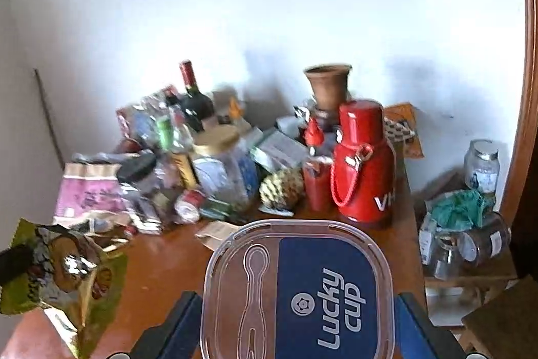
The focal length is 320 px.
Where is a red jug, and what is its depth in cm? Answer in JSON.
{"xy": [364, 155], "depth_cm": 43.0}
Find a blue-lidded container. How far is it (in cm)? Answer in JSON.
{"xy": [298, 303], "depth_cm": 10.2}
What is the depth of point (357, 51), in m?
0.640
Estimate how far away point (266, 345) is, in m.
0.097
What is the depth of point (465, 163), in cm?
74.9
